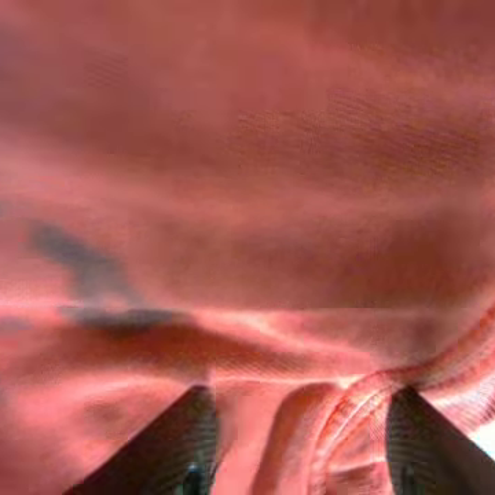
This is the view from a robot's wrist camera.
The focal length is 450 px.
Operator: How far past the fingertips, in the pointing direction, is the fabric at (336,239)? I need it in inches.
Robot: 0.4 in
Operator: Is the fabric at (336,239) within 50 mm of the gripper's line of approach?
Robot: yes
